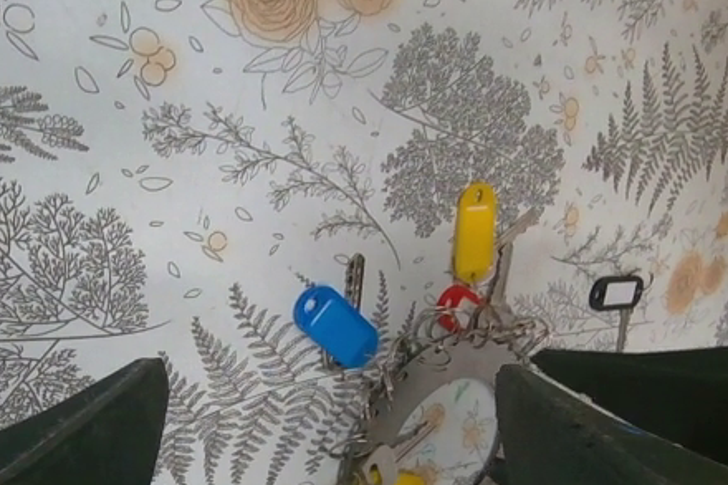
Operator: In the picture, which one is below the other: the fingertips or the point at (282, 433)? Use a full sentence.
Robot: In the picture, the point at (282, 433) is below the fingertips.
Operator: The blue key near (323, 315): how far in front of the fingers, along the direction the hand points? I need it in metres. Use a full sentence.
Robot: The axial distance from the jaws to the blue key near (323, 315) is 0.087 m.
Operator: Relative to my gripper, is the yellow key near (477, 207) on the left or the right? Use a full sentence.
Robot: To bring the tool in line with the yellow key near (477, 207), nudge it right.
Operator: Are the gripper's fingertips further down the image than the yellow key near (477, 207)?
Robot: Yes.
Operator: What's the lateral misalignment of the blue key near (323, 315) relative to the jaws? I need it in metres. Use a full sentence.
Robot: Compared with the fingertips, the blue key near (323, 315) sits off to the side by 0.004 m to the left.
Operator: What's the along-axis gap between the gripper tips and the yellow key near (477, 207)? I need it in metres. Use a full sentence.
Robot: The approach-axis offset between the TCP and the yellow key near (477, 207) is 0.148 m.
